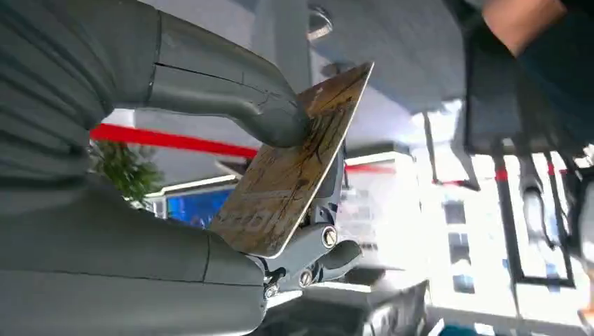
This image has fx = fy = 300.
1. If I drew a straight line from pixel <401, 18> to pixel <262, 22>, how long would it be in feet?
It comes to 3.5ft.
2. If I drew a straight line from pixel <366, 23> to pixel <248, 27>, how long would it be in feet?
It comes to 2.5ft.
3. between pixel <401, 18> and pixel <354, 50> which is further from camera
Probably pixel <354, 50>.
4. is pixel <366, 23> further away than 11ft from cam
No.
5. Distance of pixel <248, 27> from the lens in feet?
Its depth is about 6.2ft.
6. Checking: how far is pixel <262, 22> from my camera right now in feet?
Around 4.1ft.
